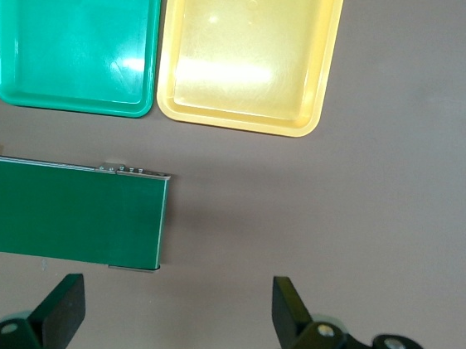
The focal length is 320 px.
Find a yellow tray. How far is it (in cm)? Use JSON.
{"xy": [251, 31], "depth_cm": 51.8}
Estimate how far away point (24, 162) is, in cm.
48.1
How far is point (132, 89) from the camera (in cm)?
53.2
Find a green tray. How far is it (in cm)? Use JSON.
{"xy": [76, 28], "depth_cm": 51.5}
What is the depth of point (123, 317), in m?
0.607
